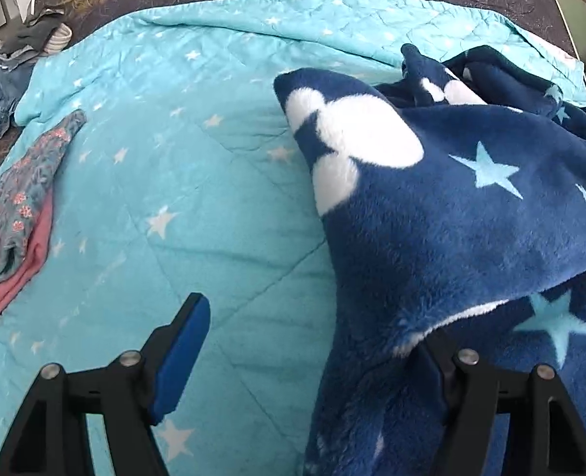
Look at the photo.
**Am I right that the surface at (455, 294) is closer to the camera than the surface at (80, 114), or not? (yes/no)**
Yes

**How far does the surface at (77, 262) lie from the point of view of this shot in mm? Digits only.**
203

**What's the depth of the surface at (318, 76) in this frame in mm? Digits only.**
151

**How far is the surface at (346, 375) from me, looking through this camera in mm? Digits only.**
97

